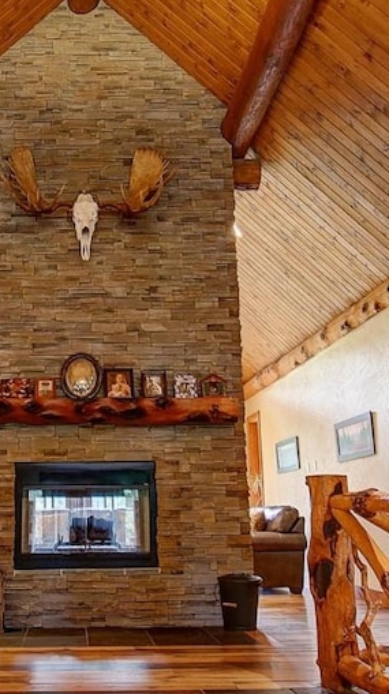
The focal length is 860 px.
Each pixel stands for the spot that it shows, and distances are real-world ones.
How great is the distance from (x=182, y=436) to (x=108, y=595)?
4.10 ft

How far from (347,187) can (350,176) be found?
200mm

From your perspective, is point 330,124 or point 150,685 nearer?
point 150,685

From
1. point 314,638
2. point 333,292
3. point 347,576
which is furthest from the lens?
point 333,292

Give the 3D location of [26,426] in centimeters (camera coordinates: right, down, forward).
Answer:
(-126, 59, 644)

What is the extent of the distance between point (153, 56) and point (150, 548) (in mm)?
4027

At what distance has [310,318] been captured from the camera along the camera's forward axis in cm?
1013

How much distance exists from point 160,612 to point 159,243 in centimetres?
277

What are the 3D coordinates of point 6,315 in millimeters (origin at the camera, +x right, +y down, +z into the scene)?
(-1465, -247, 6570)

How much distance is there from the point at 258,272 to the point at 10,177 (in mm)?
4073

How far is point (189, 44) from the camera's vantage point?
6.74m

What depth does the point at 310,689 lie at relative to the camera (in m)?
4.36

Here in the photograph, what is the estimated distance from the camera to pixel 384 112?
5.81 m

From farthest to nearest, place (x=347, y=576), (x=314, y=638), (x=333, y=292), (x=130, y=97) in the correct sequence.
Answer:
(x=333, y=292)
(x=130, y=97)
(x=314, y=638)
(x=347, y=576)

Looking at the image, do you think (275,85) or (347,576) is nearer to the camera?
(347,576)

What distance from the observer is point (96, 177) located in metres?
6.91

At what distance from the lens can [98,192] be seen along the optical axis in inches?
271

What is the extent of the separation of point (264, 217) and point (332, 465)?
3.13 meters

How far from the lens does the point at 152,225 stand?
6889 millimetres

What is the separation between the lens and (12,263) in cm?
665

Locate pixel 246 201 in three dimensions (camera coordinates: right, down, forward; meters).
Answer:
(0.51, -1.46, 8.49)

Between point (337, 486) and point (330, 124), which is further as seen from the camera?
point (330, 124)

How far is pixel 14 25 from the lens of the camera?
667 centimetres
